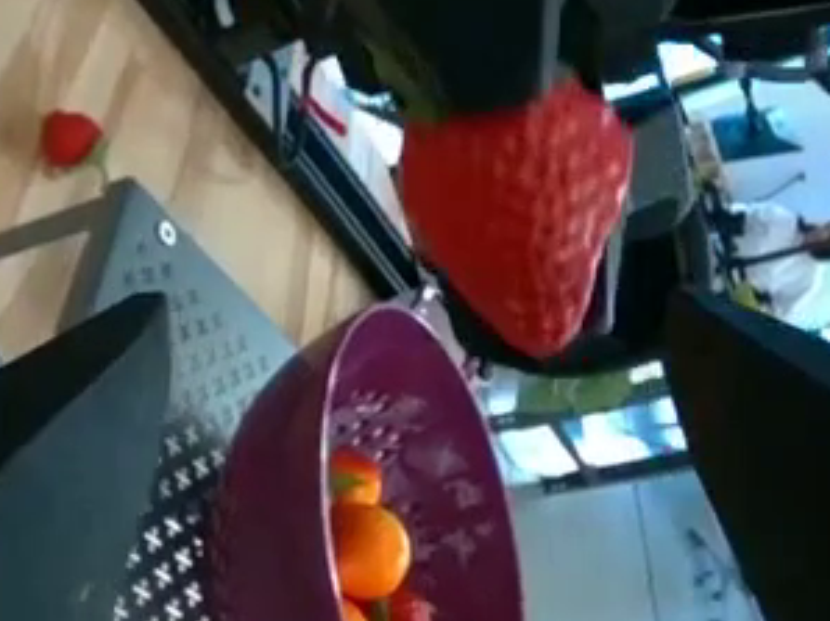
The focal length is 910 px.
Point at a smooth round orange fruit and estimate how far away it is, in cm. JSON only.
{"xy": [369, 533], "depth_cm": 30.4}
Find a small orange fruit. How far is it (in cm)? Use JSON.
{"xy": [355, 472], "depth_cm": 32.6}
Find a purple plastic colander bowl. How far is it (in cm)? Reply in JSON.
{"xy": [369, 394], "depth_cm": 34.5}
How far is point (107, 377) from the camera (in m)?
0.084
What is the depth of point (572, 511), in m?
3.923
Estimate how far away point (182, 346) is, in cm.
32.2
